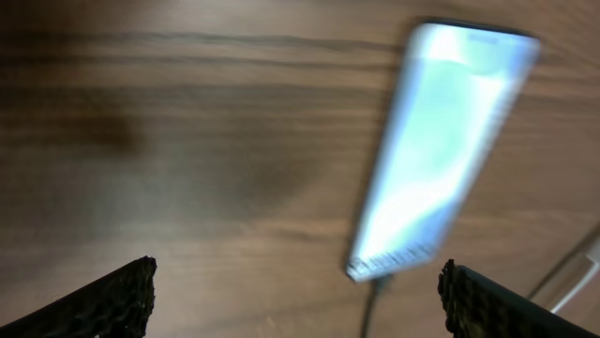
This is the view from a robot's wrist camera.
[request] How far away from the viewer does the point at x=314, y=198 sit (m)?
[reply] Approx. 0.157 m
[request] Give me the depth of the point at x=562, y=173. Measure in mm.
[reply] Approx. 263 mm
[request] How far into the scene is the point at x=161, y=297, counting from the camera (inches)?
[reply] Approx. 5.9 in
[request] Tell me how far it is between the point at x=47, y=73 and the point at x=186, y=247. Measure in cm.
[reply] Approx. 8.5 cm
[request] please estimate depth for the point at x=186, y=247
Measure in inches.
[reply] Approx. 5.5 in
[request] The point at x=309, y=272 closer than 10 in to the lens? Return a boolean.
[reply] True
